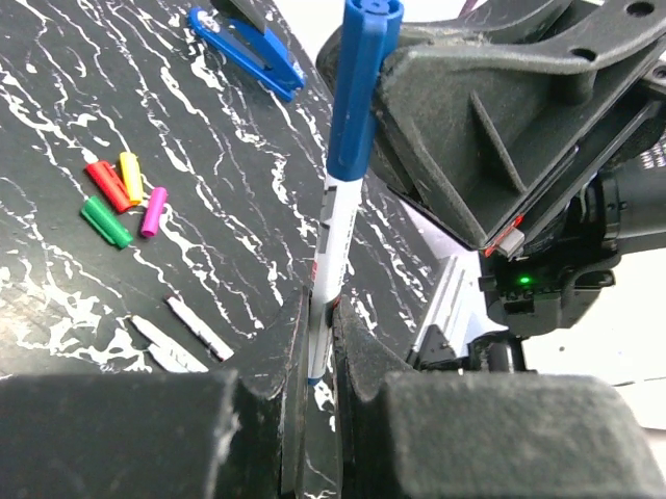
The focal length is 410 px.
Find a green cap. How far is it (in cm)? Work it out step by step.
Location: (94, 210)
Edge pixels: (85, 202), (128, 244)
Apparent size = √((128 − 85)² + (244 − 202)²) = 60 px
Real size ≈ 4.1 cm
Depth = focal length × real size ÷ apparent size = 410 × 4.1 ÷ 60 = 28.0 cm
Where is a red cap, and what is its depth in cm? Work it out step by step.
Location: (100, 171)
Edge pixels: (95, 163), (128, 207)
Apparent size = √((128 − 95)² + (207 − 163)²) = 55 px
Real size ≈ 4.0 cm
Depth = focal length × real size ÷ apparent size = 410 × 4.0 ÷ 55 = 29.8 cm
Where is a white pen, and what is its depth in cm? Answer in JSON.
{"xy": [198, 326], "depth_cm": 32.1}
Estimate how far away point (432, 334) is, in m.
0.592
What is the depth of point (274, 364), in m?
0.083
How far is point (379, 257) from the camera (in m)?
0.566
